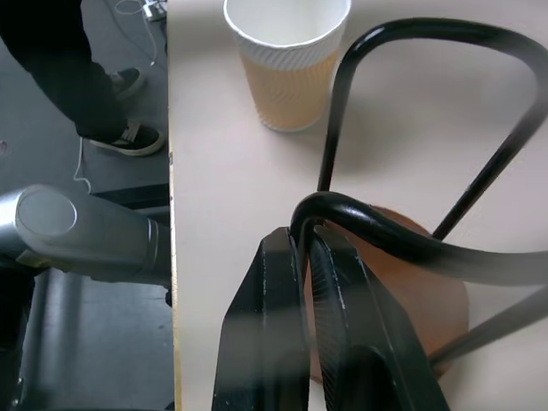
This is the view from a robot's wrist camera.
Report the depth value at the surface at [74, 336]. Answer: Depth: 37.4 inches.
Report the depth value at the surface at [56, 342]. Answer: Depth: 37.2 inches.
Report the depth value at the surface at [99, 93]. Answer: Depth: 38.3 inches.
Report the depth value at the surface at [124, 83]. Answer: Depth: 48.9 inches.
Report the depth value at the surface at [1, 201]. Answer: Depth: 12.8 inches.
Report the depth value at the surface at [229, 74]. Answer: Depth: 11.8 inches.
